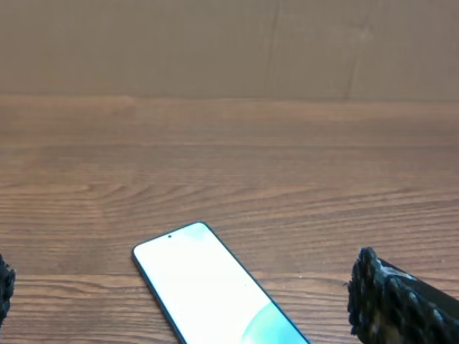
Distance from the claw tips to the phone at pixel [220, 310] is estimated at 18.9 cm.
